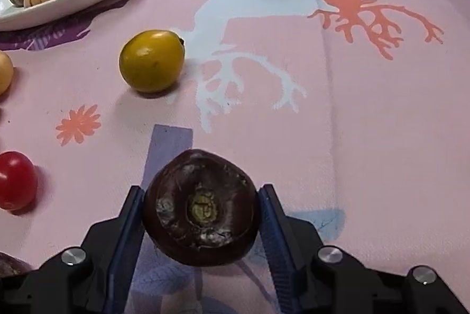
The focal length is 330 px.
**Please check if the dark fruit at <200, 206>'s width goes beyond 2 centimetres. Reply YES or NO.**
YES

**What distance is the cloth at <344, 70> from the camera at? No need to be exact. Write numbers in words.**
Nineteen centimetres

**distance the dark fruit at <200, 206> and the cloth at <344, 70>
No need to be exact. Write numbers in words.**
Fourteen centimetres

